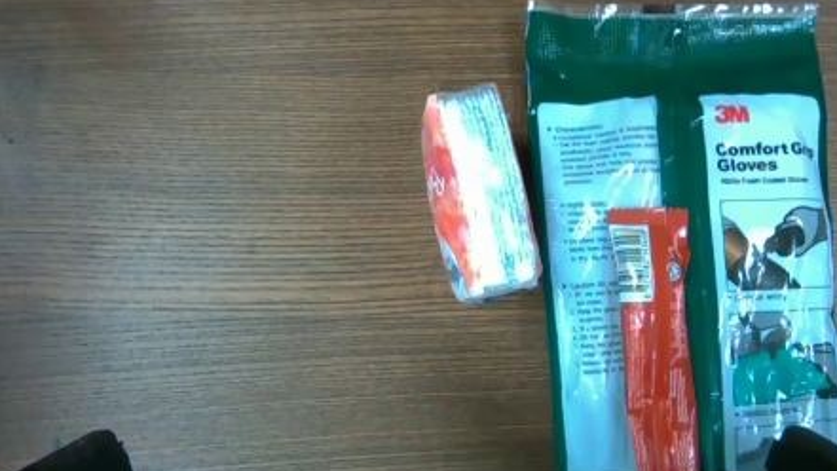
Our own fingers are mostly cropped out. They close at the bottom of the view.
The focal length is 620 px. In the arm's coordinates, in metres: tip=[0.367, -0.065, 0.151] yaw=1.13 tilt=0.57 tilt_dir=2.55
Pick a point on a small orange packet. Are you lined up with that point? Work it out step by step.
Small orange packet: at (648, 232)
Going straight down, the gripper lands at: (412, 370)
Offset right in the picture ≈ 0.095 m
Offset up in the picture ≈ 0.057 m
Picture right, in the arm's axes = (cos(yaw), sin(yaw)) = (cos(1.13), sin(1.13)) = (0.427, 0.904)
Picture up, in the arm's axes = (-sin(yaw), cos(yaw)) = (-0.904, 0.427)
Move = offset right × picture right + offset up × picture up = 0.095 × (0.427, 0.904) + 0.057 × (-0.904, 0.427) = (-0.011, 0.110) m
New position = tip + move = (0.367, -0.065) + (-0.011, 0.110) = (0.356, 0.045) m
Distance to move = √((-0.011)² + 0.110²) = 0.111 m
Lined up (within 0.02 m)? 0.111 ≥ 0.02, so no
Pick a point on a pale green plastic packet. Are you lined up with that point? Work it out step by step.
Pale green plastic packet: at (676, 111)
Going straight down, the gripper lands at: (412, 370)
Offset right in the picture ≈ 0.110 m
Offset up in the picture ≈ 0.111 m
Picture right, in the arm's axes = (cos(yaw), sin(yaw)) = (cos(1.13), sin(1.13)) = (0.427, 0.904)
Picture up, in the arm's axes = (-sin(yaw), cos(yaw)) = (-0.904, 0.427)
Move = offset right × picture right + offset up × picture up = 0.110 × (0.427, 0.904) + 0.111 × (-0.904, 0.427) = (-0.053, 0.147) m
New position = tip + move = (0.367, -0.065) + (-0.053, 0.147) = (0.314, 0.082) m
Distance to move = √((-0.053)² + 0.147²) = 0.156 m
Lined up (within 0.02 m)? 0.156 ≥ 0.02, so no
